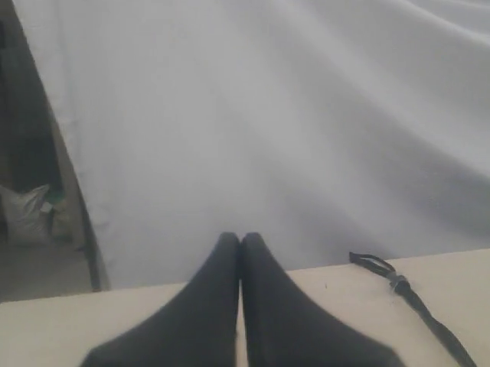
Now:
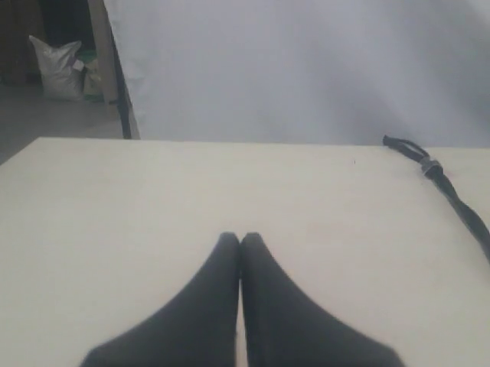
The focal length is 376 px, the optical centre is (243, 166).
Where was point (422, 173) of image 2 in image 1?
[391, 290]
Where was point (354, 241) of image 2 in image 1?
out of view
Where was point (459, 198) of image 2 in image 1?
[432, 315]
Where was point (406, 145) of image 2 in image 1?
[371, 260]
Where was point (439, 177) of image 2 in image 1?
[408, 293]
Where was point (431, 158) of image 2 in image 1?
[397, 273]
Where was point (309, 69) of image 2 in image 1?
[268, 197]
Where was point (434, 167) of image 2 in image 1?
[401, 282]
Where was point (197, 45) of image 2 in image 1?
[161, 187]
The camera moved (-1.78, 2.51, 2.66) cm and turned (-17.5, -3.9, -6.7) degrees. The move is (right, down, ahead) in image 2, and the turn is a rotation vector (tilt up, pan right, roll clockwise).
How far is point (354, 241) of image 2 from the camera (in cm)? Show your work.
Match in image 1: out of view, so can't triangulate
Depth ≈ 42.9 cm
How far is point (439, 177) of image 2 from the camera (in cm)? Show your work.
Match in image 1: (408, 293)
Lens distortion: small
With the camera's turn undone = (408, 293) rotated by (17.5, 3.9, 6.7) degrees = (419, 195)
Disparity in x = 419 − 439 = -20 px
Pixels from centre = 419 − 243 = 176 px
Depth = (focal length × move right − pixels from centre × move ahead) ÷ disparity = (376 × (-1.78) − 176 × 2.66) ÷ (-20) = (-669.28 − 468.16) ÷ (-20) = -1137.44 ÷ (-20) = 56.9 cm
